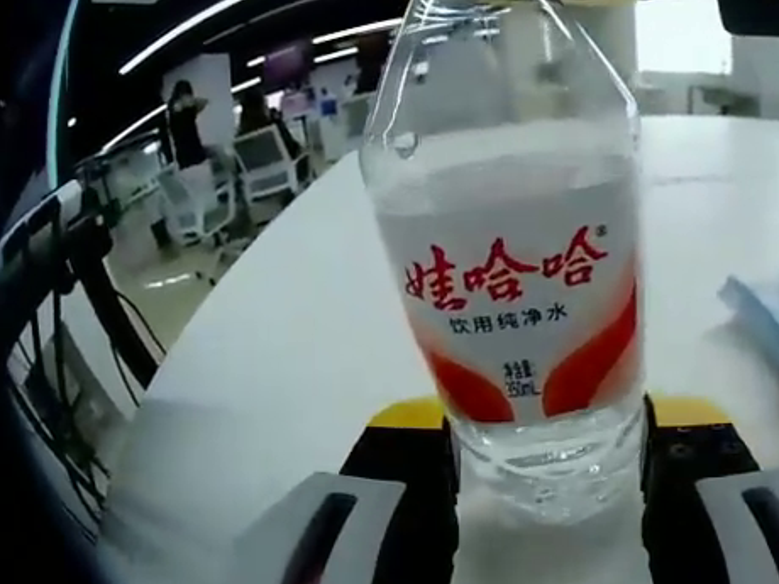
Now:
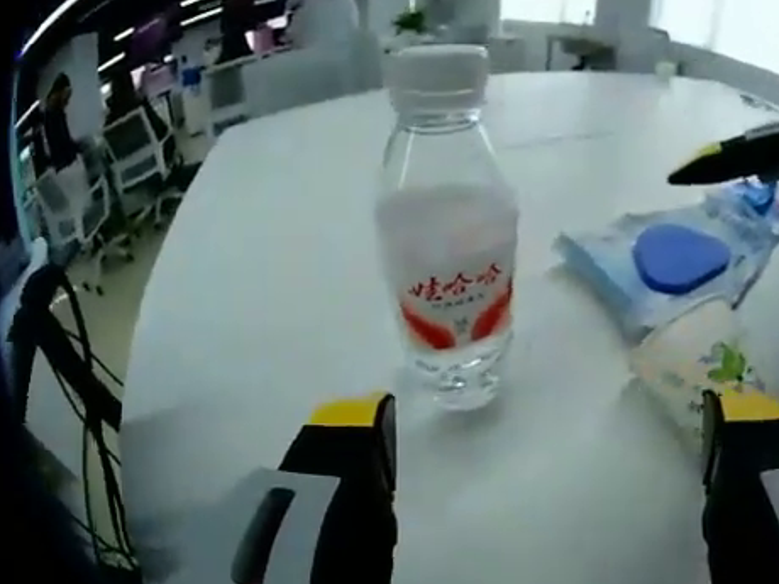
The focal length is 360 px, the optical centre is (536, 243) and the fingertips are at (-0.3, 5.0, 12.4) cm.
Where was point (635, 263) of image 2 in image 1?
out of view
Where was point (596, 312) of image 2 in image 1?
[774, 390]
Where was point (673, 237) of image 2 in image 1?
out of view
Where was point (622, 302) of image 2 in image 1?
out of view
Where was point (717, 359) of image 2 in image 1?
out of view
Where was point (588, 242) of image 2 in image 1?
[764, 292]
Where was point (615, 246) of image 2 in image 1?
out of view
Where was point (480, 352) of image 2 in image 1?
[575, 438]
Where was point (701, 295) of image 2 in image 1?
out of view
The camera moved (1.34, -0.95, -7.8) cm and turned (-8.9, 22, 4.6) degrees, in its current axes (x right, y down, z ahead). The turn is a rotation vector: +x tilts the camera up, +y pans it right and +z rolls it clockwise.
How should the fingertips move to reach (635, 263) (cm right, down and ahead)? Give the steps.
Same point in image 1: out of view, so can't triangulate
Depth ~ 29.0 cm
Right of the camera ~ 8.3 cm
Down from the camera ~ 1.6 cm
Offset = (right, down, depth) - fingertips = (8.3, 1.6, 29.0) - (-0.3, 5.0, 12.4) = (8.6, -3.4, 16.6) cm
Between the fingers? no
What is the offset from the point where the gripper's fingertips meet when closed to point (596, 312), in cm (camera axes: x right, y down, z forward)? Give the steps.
Same point in image 1: (774, 390)
Lens distortion: too large to triangulate
Depth ~ 25.3 cm
Right of the camera ~ 4.4 cm
Down from the camera ~ 5.0 cm
Offset = (right, down, depth) - fingertips = (4.4, 5.0, 25.3) - (-0.3, 5.0, 12.4) = (4.7, 0.0, 12.9) cm
Between the fingers? no
